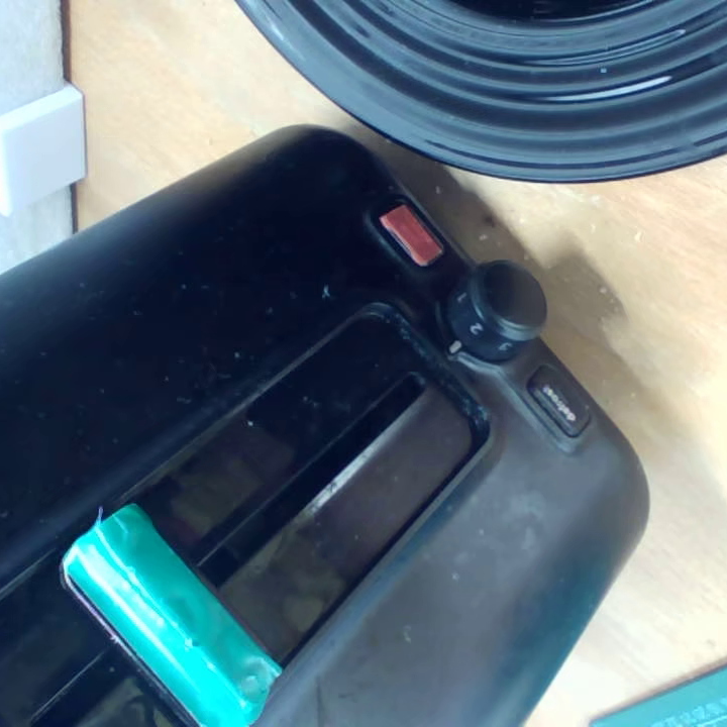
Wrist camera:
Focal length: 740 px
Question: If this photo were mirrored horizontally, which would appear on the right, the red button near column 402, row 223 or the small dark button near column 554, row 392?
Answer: the red button

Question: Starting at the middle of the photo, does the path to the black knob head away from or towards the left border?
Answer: away from

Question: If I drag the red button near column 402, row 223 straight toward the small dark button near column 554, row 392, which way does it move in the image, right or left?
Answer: right

